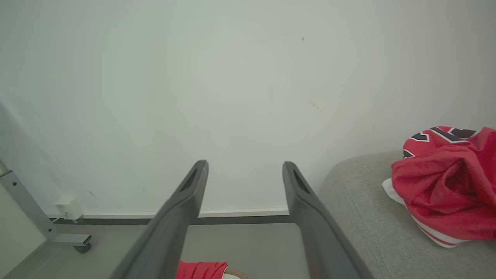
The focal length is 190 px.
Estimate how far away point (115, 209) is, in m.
0.816
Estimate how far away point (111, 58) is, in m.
0.520
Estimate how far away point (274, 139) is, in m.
0.573
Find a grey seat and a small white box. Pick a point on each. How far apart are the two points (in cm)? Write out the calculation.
Grey seat: pixel (400, 254), depth ≈ 22.1 cm
Small white box: pixel (68, 204), depth ≈ 78.4 cm
Difference in the image plane ≈ 96.9 cm
Depth difference = 78.4 - 22.1 = 56.3 cm
Straight-line distance = √(difference in the image plane² + depth difference²) = √(96.9² + 56.3²) = 112.1 cm
